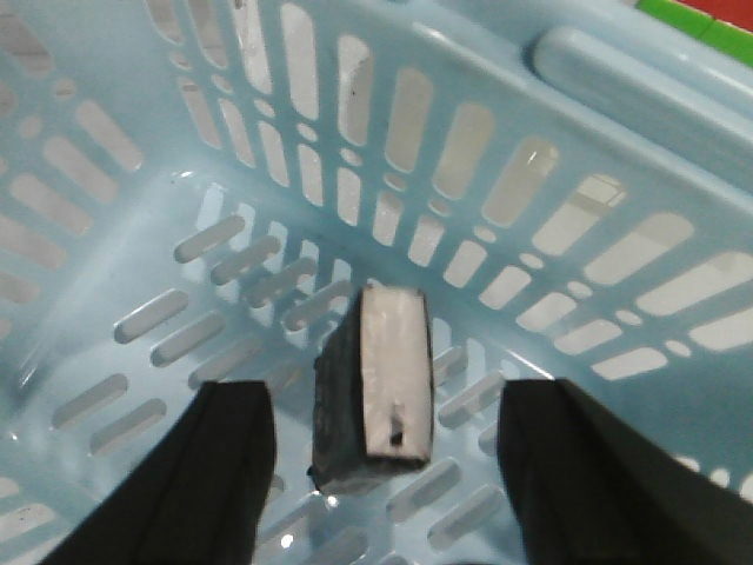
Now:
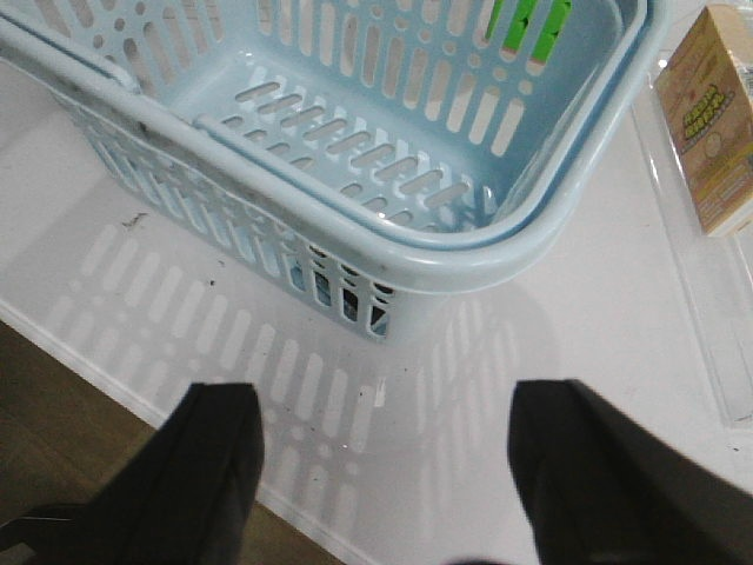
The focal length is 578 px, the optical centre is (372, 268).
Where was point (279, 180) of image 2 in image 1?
out of view
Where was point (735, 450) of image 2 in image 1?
out of view
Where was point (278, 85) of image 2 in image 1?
[242, 222]
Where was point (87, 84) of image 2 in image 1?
out of view
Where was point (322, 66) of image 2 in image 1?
[310, 204]
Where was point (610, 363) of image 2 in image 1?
out of view
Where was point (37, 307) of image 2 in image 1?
out of view
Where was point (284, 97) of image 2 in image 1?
[252, 245]
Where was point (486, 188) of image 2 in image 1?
hidden
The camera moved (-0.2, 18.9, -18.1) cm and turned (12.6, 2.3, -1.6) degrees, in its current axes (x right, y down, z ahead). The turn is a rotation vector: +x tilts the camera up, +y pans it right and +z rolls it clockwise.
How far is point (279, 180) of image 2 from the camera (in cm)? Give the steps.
Same point in image 1: out of view, so can't triangulate
Estimated depth ≈ 21.5 cm
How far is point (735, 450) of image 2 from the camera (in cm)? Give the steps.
Same point in image 1: out of view, so can't triangulate
Estimated depth ≈ 37.1 cm
